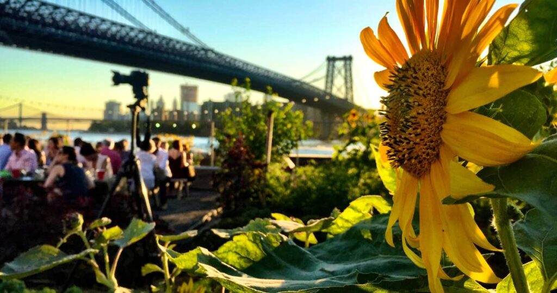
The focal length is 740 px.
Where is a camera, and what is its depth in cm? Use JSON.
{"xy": [134, 81], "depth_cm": 385.1}
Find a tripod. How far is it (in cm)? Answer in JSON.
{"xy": [132, 160], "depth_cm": 389.6}
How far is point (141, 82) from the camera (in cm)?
386.5
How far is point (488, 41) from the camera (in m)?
1.791
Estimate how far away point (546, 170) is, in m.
1.726
